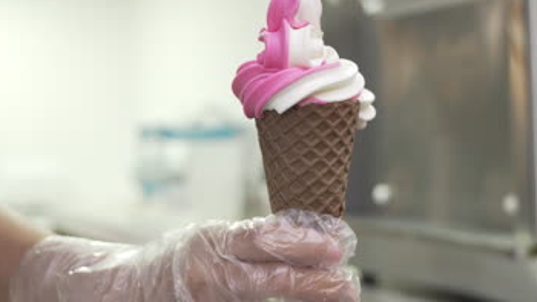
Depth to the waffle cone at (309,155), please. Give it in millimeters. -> The camera is 575 millimeters from the waffle cone at (309,155).
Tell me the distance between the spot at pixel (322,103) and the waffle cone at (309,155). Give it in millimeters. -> Best guess: 34 millimeters.
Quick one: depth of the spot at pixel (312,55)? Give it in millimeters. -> Depth: 568 millimeters.
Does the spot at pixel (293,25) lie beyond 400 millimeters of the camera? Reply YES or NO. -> YES
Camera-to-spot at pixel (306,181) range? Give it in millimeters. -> It's about 572 millimeters away.
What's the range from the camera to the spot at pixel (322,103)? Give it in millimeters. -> Close to 559 millimeters.
